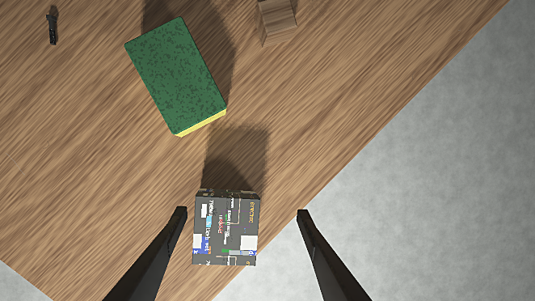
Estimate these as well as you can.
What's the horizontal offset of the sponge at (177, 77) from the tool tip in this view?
2.3 in to the left
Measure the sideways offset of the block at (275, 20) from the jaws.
1.2 in to the right
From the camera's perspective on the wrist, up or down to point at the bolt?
Up
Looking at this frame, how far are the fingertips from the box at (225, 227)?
~2.8 in
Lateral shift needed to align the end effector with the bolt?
7.3 in to the left
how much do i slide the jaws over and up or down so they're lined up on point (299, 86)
2.4 in to the right / 3.0 in up
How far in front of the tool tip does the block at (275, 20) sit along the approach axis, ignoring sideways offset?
~4.9 in
